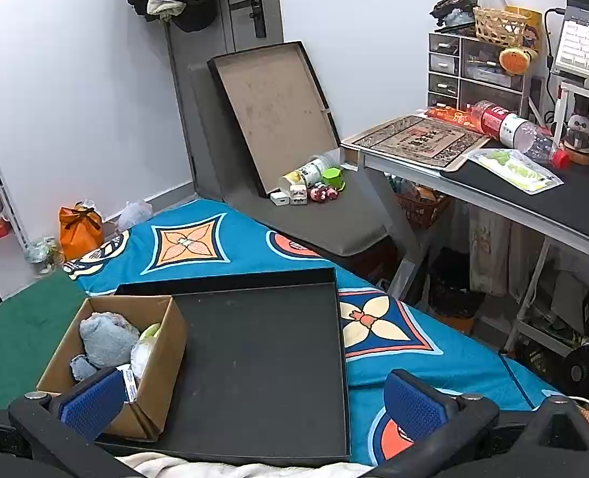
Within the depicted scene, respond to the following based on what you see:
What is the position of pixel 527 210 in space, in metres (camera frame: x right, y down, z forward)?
(0.294, -0.041, 0.448)

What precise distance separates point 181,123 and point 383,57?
1.172 metres

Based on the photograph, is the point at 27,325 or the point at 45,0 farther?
the point at 45,0

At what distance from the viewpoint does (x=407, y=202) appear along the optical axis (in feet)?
2.695

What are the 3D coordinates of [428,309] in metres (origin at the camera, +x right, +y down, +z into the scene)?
(0.334, 0.168, 0.954)

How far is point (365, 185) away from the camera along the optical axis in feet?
2.257

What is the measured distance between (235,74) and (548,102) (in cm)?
76.7

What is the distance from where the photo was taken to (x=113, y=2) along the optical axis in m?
1.362

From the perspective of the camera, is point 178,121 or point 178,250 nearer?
point 178,250

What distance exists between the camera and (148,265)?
2.545ft

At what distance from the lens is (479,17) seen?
2.001ft

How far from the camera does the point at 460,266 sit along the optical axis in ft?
3.223

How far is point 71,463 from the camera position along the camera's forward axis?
2.07 inches

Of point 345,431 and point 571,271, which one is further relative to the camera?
point 571,271

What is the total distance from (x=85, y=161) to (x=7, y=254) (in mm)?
697

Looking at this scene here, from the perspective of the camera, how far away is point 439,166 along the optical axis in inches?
21.32

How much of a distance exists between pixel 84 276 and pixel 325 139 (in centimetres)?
79.0

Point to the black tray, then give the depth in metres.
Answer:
(269, 377), 0.528 metres
